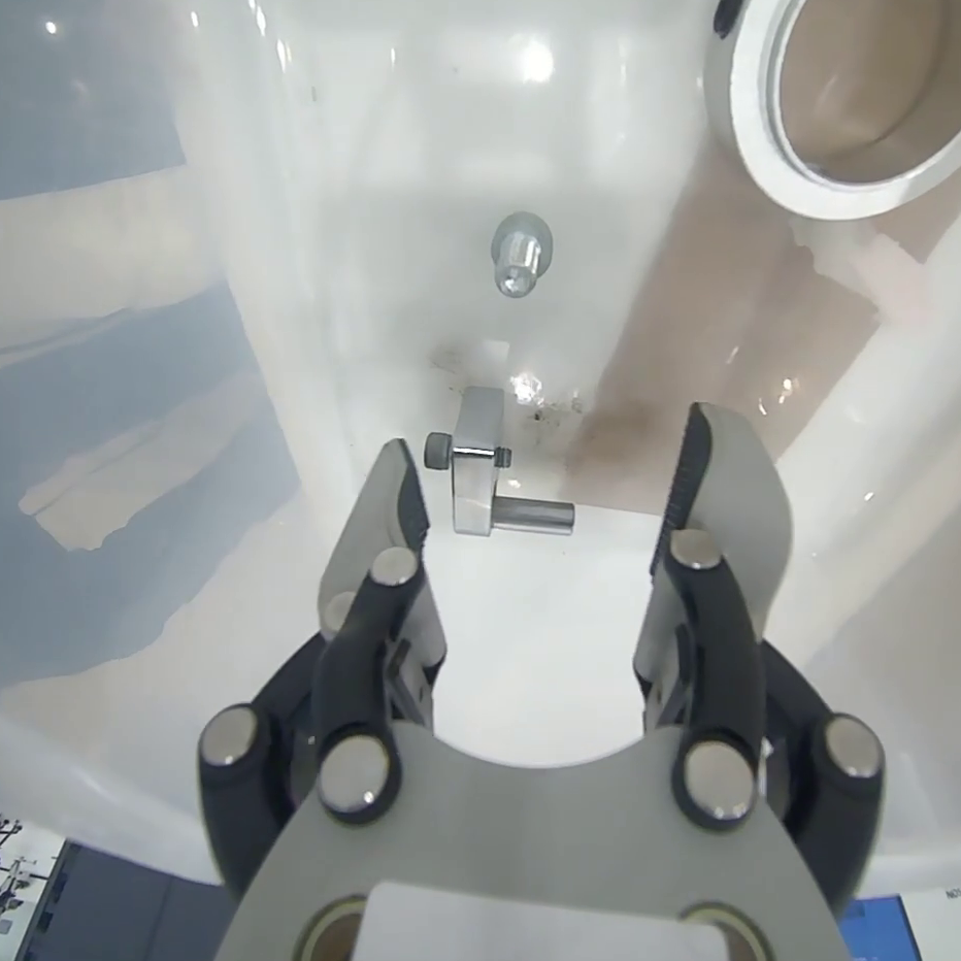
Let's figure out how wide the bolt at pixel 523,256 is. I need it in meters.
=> 0.013
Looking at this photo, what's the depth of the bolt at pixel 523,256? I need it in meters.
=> 0.104
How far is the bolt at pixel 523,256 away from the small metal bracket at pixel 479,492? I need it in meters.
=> 0.054
